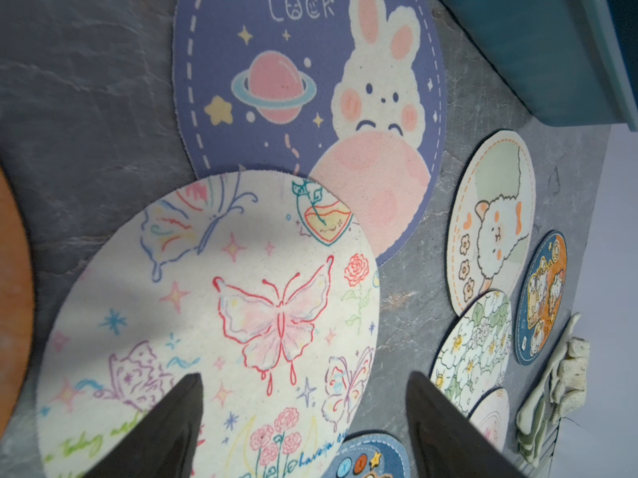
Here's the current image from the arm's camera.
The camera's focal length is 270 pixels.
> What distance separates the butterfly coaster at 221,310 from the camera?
About 121mm from the camera.
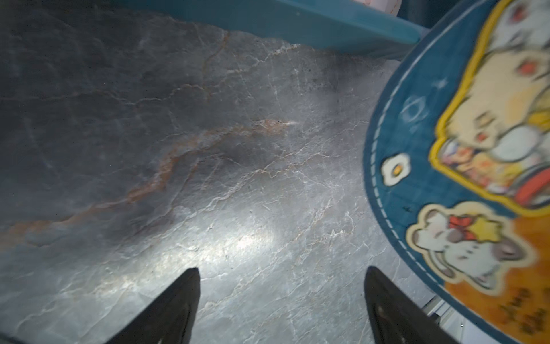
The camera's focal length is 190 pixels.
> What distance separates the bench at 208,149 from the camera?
About 125mm from the camera.
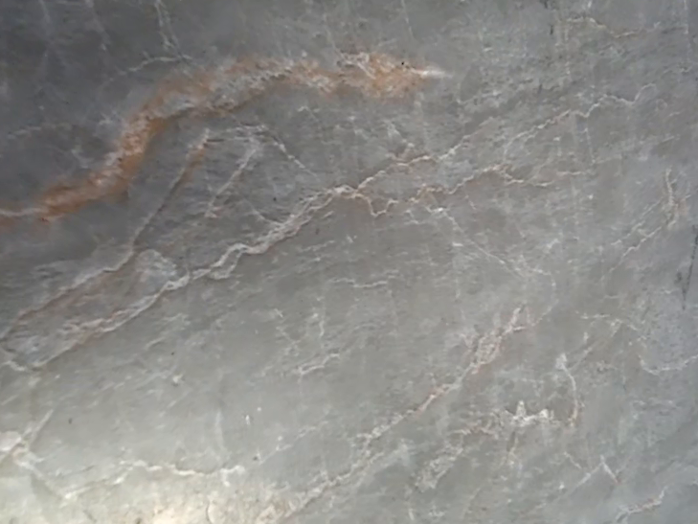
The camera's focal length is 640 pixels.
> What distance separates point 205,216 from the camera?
About 153mm from the camera.
